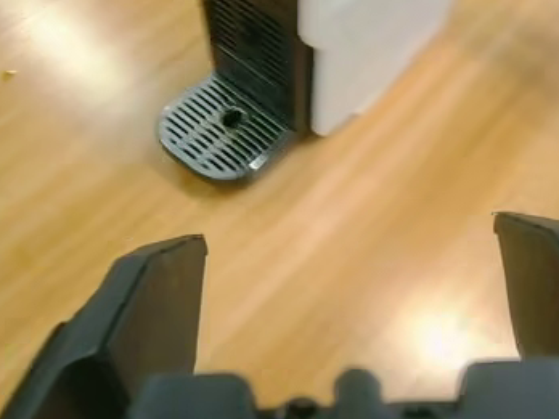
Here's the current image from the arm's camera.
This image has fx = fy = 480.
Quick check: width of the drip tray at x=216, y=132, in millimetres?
The width across the drip tray at x=216, y=132 works out to 84 mm.
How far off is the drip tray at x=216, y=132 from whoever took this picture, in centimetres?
The distance between the lens and the drip tray at x=216, y=132 is 35.0 cm.
